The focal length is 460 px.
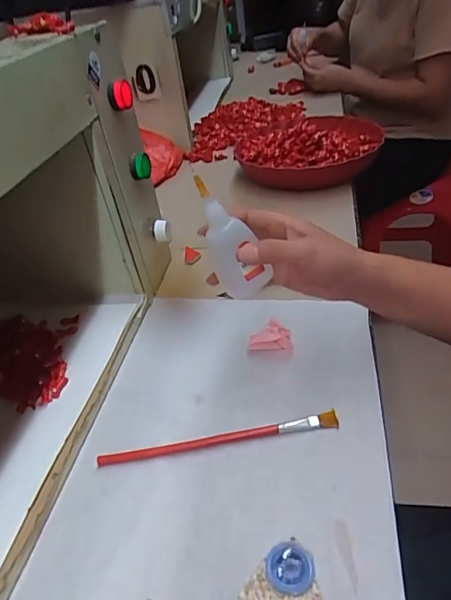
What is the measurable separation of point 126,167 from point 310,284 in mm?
237

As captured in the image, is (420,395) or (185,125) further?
(420,395)

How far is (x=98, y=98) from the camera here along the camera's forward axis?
0.423m

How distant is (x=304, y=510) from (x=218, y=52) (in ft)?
4.009

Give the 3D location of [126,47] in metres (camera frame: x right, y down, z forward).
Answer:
(-0.168, -0.429, 0.776)

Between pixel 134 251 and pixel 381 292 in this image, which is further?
pixel 134 251

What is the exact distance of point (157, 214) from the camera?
552 mm

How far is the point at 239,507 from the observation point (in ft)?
1.099

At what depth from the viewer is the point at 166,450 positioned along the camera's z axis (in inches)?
14.70

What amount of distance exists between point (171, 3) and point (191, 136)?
0.731 feet

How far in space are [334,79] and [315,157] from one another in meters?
0.411

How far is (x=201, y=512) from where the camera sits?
33.6cm

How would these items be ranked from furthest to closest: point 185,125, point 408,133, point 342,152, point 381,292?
point 408,133 → point 185,125 → point 342,152 → point 381,292

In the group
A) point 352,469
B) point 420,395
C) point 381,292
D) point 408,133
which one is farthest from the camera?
point 420,395

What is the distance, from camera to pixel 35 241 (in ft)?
1.685

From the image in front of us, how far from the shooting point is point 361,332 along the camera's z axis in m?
0.440

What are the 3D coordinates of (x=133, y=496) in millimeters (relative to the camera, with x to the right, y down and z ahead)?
(-71, 152, 354)

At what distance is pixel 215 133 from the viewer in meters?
0.934

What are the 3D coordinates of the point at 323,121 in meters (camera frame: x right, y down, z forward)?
(0.162, -0.296, 0.758)

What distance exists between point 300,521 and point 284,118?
79.1cm

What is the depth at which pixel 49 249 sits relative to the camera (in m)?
0.517

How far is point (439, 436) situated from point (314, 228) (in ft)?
3.434

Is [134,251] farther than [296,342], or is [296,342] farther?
[134,251]
